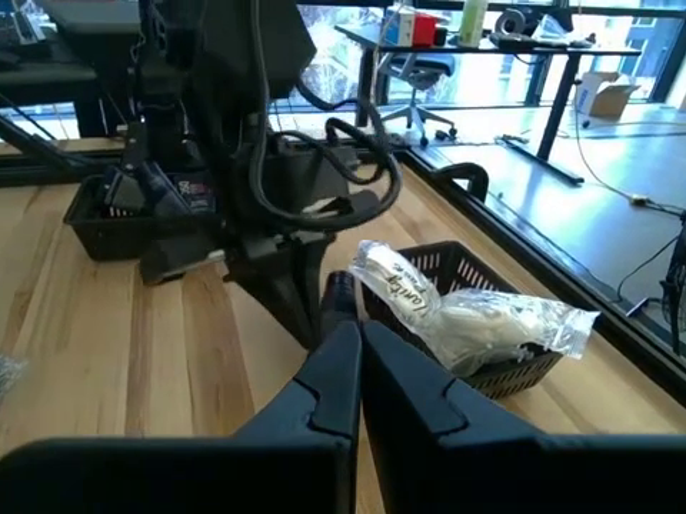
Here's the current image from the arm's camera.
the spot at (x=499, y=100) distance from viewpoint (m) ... 3.787
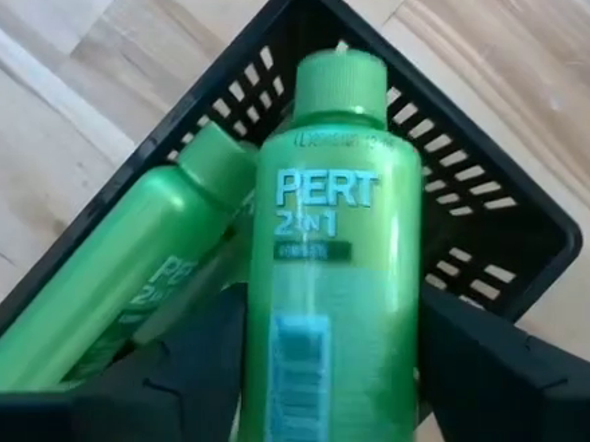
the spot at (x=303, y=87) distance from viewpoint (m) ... 0.096
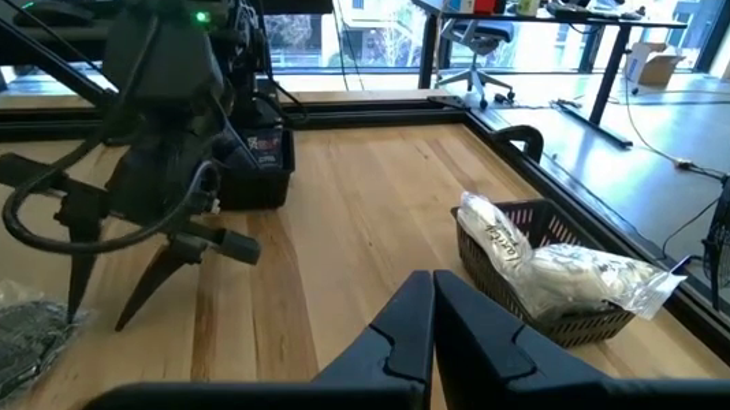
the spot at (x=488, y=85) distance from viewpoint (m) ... 3.530
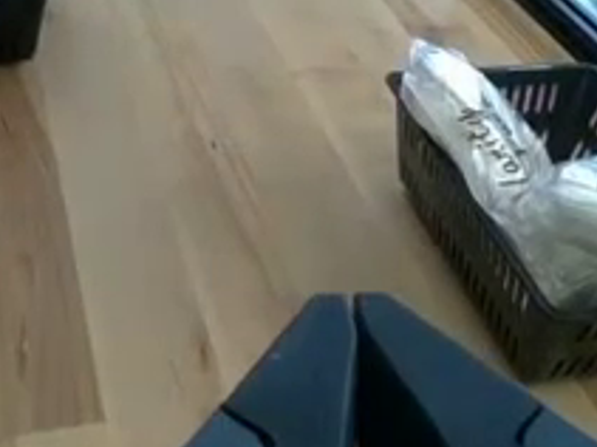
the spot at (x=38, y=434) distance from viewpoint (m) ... 0.304
